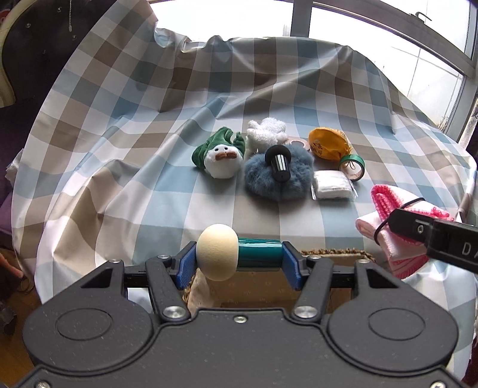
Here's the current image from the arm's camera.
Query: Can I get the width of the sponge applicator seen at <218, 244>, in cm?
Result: about 2.5 cm
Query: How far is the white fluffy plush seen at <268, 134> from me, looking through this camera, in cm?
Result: about 36.4 cm
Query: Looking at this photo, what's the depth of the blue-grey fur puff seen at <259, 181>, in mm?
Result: about 300 mm
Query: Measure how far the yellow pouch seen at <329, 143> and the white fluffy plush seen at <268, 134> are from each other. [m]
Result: about 0.105 m
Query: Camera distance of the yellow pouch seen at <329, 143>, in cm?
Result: about 34.8 cm
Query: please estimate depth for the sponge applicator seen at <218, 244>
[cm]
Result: about 12.4 cm
